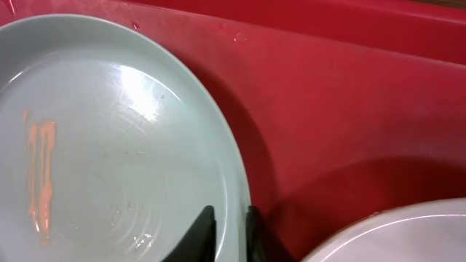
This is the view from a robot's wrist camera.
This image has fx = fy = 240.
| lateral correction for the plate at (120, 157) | left by 0.061m |
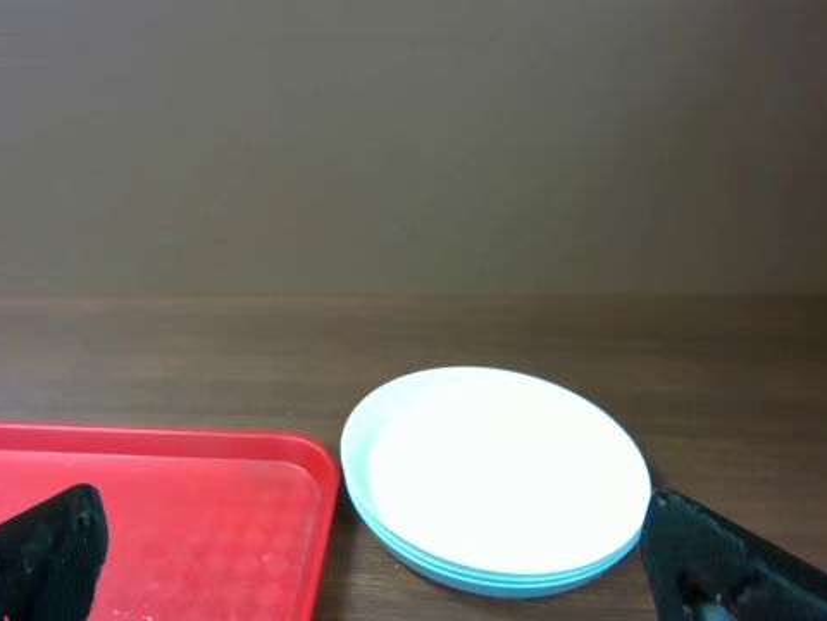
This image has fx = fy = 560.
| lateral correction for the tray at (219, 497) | left by 0.099m |
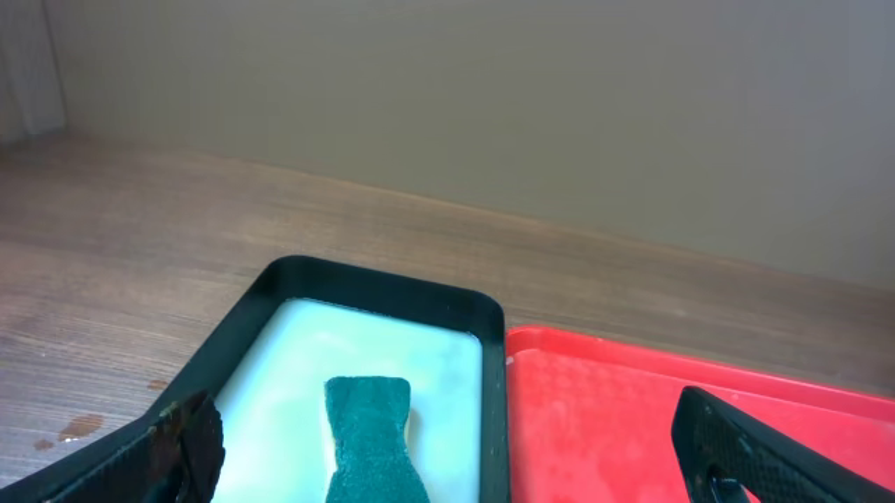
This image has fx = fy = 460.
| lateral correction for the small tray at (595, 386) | right by 0.116m |
